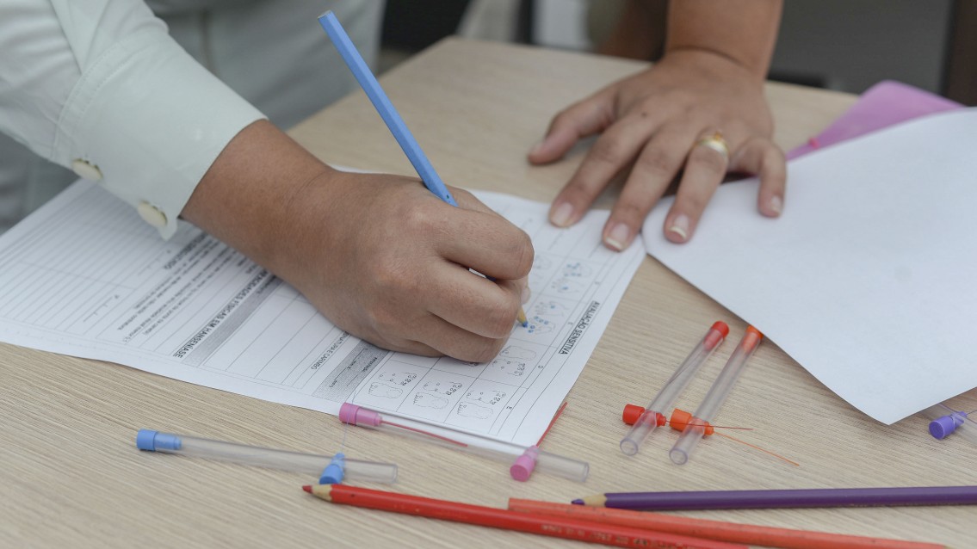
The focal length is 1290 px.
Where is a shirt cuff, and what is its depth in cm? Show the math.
Pixel: (150, 124)
Edge pixels: (107, 188), (193, 59)
Size in the image = sqrt((193 - 107)**2 + (188 - 59)**2) = 155 px
Real size ~ 7.6 cm
Distance from the camera = focal length * real size / size in the image = 1290 * 7.6 / 155 = 63.3 cm
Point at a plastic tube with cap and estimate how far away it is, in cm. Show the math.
Pixel: (267, 458)
Edge pixels: (136, 439), (396, 476)
Size in the image = sqrt((396 - 136)**2 + (476 - 439)**2) = 263 px
Real size ~ 10.6 cm
Distance from the camera = focal length * real size / size in the image = 1290 * 10.6 / 263 = 52.0 cm
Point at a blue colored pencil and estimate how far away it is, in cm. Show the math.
Pixel: (389, 116)
Edge pixels: (324, 14), (527, 324)
Size in the image = sqrt((527 - 324)**2 + (324 - 14)**2) = 371 px
Real size ~ 16.5 cm
Distance from the camera = focal length * real size / size in the image = 1290 * 16.5 / 371 = 57.4 cm
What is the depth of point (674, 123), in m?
0.736
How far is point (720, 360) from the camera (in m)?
0.581
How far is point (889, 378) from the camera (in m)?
0.556
